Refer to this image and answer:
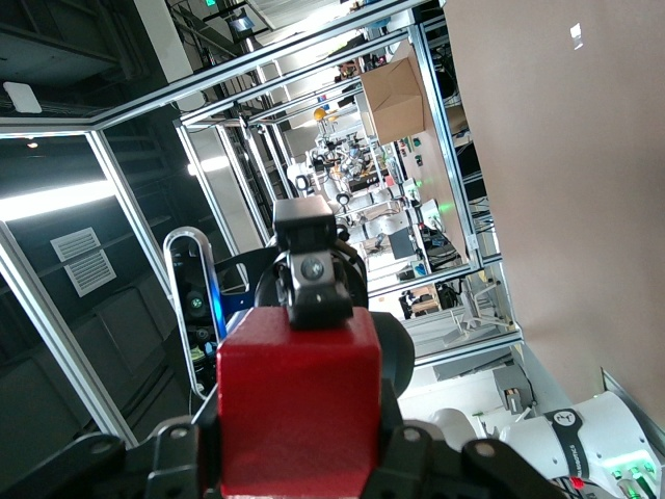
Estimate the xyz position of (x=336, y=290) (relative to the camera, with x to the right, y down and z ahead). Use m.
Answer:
(0.000, 0.014, 0.141)

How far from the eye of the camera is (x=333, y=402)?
0.403 ft

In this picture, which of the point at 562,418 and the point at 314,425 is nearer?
the point at 314,425

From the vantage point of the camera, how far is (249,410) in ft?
0.404

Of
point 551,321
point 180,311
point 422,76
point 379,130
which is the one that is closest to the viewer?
point 180,311

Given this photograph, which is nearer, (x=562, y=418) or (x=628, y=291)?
(x=628, y=291)

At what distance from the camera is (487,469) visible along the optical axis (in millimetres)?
97

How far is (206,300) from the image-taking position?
0.241 metres

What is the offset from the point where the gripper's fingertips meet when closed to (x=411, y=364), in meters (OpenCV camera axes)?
(0.078, 0.039, 0.187)

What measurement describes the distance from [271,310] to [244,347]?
0.038 metres

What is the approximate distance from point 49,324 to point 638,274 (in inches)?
46.04

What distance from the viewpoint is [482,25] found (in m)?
0.897

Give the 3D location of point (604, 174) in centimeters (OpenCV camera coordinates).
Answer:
(40.8, -11.7, 60.4)

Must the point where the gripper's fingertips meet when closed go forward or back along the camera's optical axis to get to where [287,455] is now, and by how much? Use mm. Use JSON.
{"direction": "back", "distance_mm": 39}

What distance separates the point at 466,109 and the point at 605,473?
0.999 metres

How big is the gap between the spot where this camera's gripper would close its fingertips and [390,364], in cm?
18.3

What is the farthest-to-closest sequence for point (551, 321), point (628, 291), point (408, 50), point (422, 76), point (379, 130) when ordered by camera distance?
point (379, 130), point (408, 50), point (422, 76), point (551, 321), point (628, 291)

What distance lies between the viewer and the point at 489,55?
909mm

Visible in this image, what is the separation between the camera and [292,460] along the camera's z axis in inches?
4.91

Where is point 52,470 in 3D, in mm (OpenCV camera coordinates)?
(-70, 54, 98)

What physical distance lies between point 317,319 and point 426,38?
1944mm

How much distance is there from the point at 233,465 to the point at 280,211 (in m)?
0.093

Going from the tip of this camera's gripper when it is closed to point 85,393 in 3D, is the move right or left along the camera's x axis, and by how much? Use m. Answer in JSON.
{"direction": "left", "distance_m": 0.577}

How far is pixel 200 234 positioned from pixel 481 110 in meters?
1.059

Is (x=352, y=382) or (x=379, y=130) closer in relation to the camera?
(x=352, y=382)

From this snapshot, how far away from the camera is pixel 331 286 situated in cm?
14.2

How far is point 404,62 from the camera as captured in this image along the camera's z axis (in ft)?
6.465
